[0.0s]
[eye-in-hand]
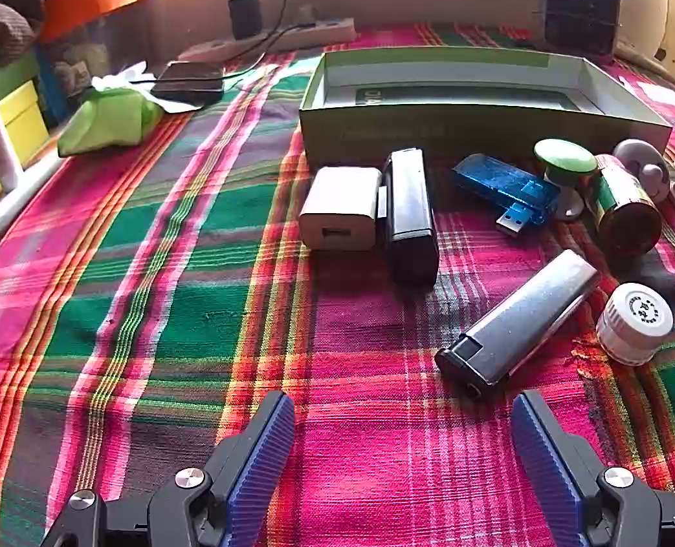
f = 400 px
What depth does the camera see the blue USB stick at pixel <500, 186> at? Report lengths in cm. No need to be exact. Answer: About 18 centimeters
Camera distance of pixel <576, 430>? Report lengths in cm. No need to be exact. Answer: About 10 centimeters
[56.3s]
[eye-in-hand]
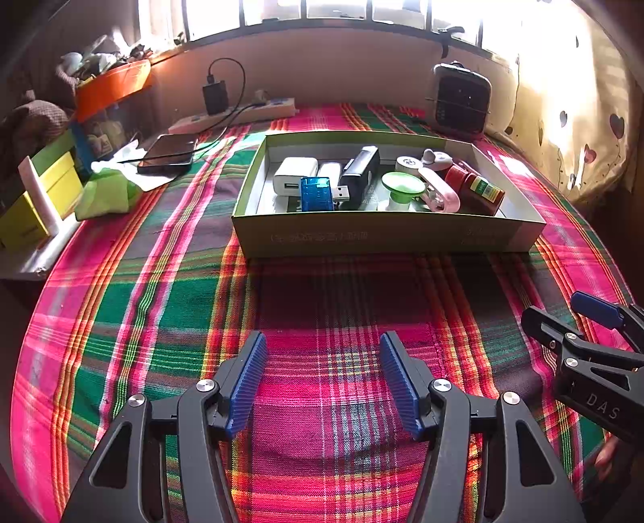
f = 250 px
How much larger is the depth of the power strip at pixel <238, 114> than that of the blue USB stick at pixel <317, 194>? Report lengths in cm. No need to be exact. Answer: About 20 centimeters
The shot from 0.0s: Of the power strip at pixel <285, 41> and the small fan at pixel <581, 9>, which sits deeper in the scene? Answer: The power strip
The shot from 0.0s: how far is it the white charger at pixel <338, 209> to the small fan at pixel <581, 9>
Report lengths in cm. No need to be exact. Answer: About 46 centimeters
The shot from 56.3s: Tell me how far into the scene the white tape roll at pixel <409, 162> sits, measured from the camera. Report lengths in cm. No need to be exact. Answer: About 21 centimeters
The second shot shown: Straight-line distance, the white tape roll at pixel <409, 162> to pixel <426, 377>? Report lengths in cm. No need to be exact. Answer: About 20 centimeters
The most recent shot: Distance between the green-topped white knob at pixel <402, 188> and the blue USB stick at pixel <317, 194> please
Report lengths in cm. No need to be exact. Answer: About 6 centimeters
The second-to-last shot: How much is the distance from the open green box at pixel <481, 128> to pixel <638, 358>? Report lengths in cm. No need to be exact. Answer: About 15 centimeters
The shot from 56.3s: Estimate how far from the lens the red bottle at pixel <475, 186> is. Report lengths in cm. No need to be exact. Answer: About 18 centimeters
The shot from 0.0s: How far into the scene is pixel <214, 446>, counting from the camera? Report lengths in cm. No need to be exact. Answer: About 12 centimeters
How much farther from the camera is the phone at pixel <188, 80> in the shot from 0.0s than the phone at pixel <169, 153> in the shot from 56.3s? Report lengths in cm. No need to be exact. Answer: 8 centimeters
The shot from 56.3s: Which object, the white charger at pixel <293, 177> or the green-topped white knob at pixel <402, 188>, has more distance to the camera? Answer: The white charger
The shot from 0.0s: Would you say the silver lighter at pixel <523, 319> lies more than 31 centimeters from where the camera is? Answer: No
